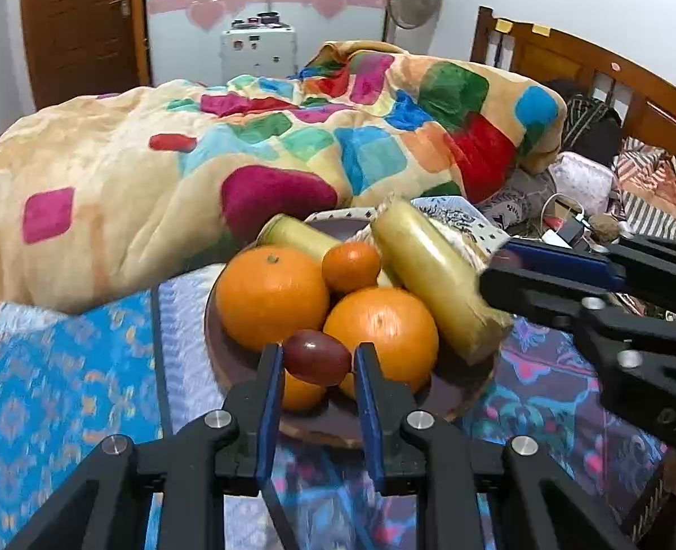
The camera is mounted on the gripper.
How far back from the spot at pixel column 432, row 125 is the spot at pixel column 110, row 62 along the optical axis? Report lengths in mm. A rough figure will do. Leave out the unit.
1042
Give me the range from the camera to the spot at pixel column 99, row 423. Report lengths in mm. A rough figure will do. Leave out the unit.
159
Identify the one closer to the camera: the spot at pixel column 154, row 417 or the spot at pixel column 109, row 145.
spot at pixel column 154, row 417
